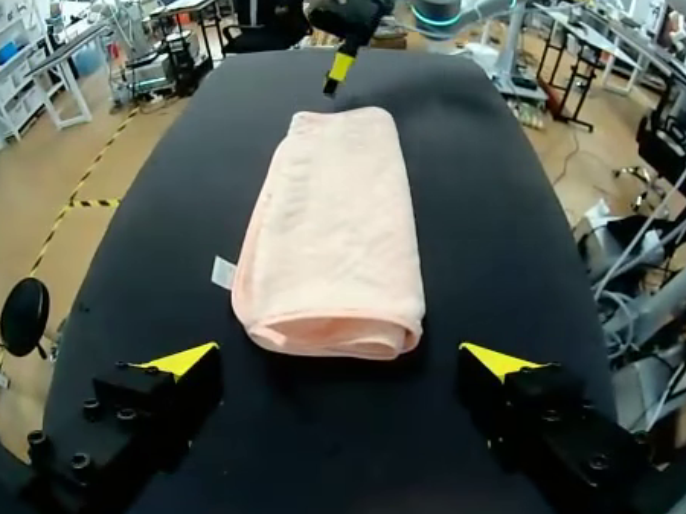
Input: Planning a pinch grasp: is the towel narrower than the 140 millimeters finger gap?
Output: no
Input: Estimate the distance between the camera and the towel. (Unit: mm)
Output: 291 millimeters
